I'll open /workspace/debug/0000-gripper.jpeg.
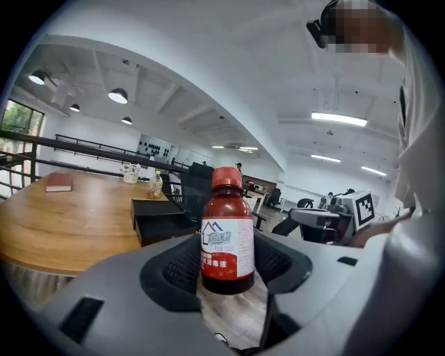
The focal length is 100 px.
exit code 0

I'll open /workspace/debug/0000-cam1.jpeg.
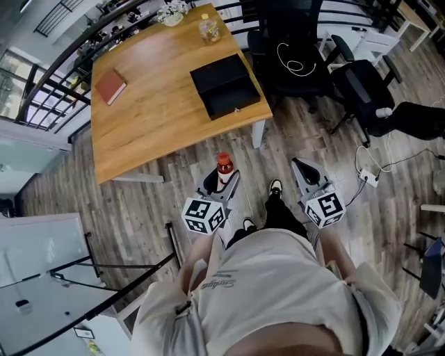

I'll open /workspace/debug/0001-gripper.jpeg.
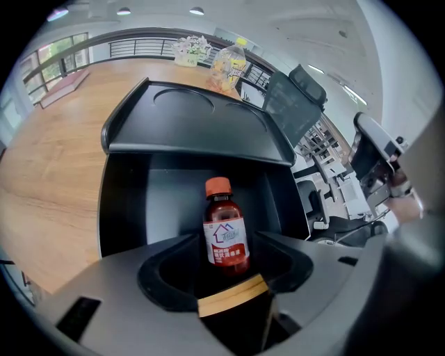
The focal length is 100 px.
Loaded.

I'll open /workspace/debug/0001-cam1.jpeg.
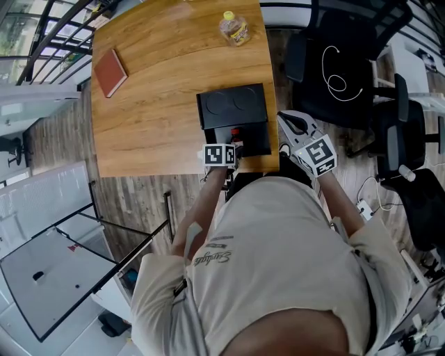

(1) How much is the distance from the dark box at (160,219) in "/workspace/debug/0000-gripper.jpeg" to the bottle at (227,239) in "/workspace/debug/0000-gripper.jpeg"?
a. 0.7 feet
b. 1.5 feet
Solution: b
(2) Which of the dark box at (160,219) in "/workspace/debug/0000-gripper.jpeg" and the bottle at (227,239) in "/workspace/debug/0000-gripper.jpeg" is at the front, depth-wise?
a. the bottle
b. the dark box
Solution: a
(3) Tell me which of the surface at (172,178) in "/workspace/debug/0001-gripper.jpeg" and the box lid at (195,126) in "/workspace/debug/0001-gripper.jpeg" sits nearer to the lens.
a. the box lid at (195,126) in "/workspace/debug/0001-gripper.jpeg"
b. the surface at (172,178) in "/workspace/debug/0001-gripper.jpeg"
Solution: a
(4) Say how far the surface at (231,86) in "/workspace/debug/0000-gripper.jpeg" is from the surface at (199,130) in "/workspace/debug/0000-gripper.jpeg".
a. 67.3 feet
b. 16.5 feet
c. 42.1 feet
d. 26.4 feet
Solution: b
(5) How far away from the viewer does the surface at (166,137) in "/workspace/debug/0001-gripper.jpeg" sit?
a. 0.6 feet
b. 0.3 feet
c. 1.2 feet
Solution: b
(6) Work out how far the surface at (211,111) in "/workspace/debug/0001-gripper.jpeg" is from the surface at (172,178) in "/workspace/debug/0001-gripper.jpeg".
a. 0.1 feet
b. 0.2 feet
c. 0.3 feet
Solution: c
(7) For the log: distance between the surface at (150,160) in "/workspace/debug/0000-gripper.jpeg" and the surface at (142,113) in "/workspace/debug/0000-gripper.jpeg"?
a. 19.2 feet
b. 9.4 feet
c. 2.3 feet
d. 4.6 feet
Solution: a
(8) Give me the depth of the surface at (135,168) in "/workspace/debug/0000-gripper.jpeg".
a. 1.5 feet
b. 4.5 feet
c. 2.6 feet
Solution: c
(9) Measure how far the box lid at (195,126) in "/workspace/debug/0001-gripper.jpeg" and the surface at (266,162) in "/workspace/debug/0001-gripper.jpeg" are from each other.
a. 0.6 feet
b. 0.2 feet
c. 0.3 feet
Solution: c
